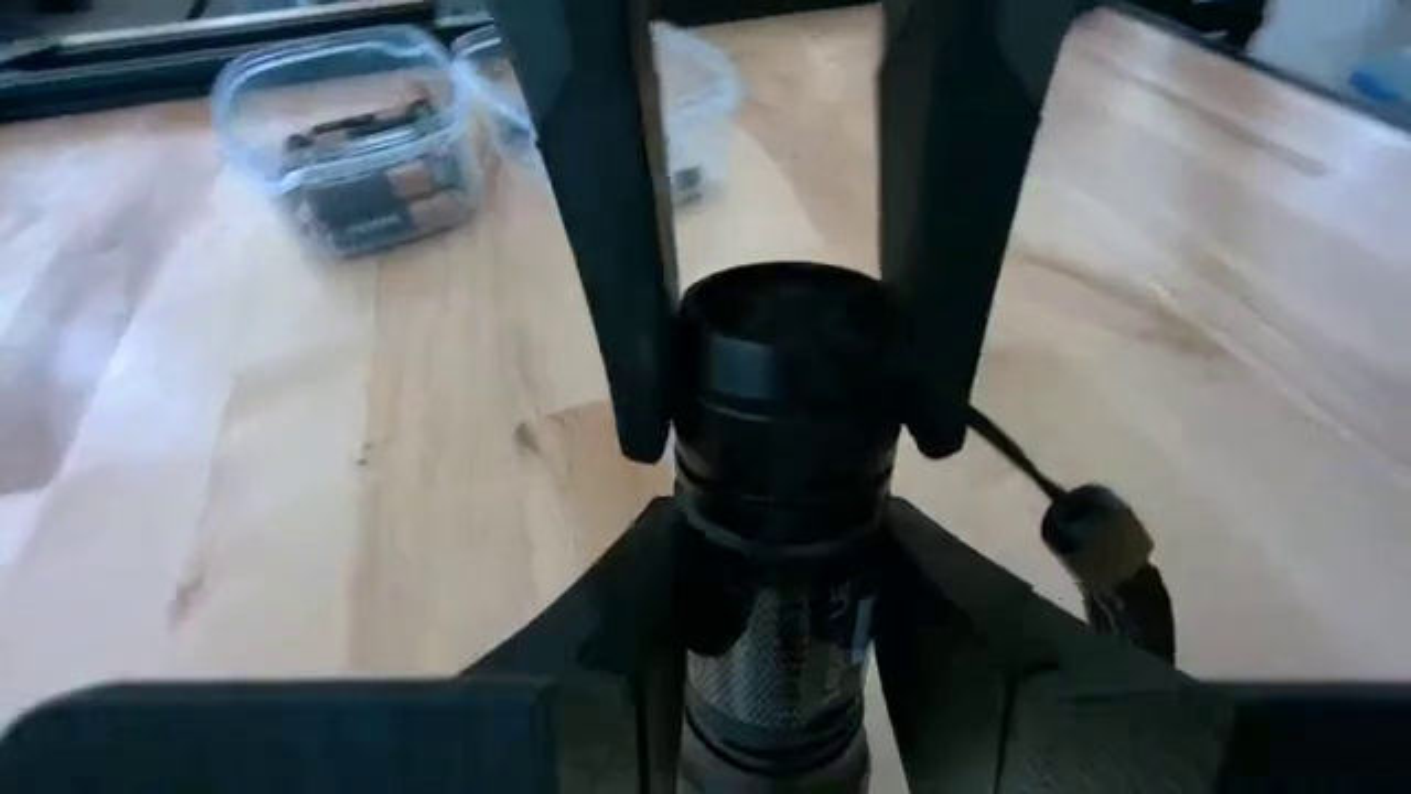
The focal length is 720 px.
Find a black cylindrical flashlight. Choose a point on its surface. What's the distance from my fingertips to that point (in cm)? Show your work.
Where the fingertips would meet: pixel (777, 527), depth ≈ 11.0 cm
Black cylindrical flashlight: pixel (790, 327), depth ≈ 8.2 cm
Ahead = object depth - fingertip depth = 8.2 - 11.0 = -2.8 cm
Right of the fingertips ≈ -0.1 cm
Down from the fingertips ≈ -2.8 cm
Total distance = sqrt(ahead^2 + right^2 + down^2) = sqrt((-2.8)^2 + (-0.1)^2 + (-2.8)^2) = 4.0 cm
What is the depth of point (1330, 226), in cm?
28.9
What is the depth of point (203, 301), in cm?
28.1
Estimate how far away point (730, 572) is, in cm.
8.7
